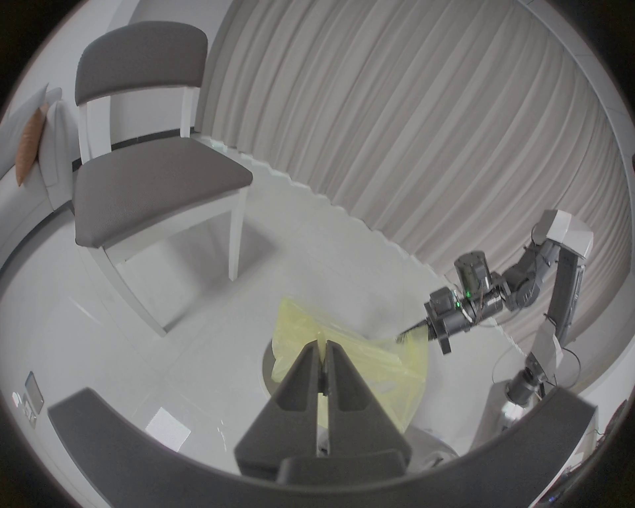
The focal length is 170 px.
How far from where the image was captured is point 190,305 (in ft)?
1.662

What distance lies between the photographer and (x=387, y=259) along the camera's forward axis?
1.221m

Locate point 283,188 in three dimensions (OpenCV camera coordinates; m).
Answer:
(-0.284, -0.520, 1.314)

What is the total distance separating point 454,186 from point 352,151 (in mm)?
799

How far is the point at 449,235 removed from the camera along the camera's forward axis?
114.0 centimetres

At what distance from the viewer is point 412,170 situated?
3.396 ft

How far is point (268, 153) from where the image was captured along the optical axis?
1408 millimetres

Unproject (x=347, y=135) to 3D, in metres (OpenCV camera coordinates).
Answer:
(0.214, -0.864, 1.093)

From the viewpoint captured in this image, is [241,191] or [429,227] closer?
[241,191]

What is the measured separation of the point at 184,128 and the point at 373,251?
1.249 meters

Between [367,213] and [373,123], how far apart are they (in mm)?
704

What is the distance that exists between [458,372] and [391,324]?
61.0cm

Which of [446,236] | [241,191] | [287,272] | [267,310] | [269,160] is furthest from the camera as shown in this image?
[269,160]

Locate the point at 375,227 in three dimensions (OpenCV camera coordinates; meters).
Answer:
(0.480, -0.219, 1.402)

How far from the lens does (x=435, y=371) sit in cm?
69.9

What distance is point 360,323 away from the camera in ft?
2.474

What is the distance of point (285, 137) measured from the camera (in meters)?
1.228

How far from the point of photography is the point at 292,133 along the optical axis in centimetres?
121.7

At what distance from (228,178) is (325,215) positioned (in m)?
0.992

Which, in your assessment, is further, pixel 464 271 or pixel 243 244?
pixel 243 244

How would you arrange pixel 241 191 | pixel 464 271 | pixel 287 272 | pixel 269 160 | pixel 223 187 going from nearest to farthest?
pixel 464 271
pixel 223 187
pixel 241 191
pixel 287 272
pixel 269 160

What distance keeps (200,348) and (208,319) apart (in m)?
0.103

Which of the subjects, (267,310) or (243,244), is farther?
(243,244)
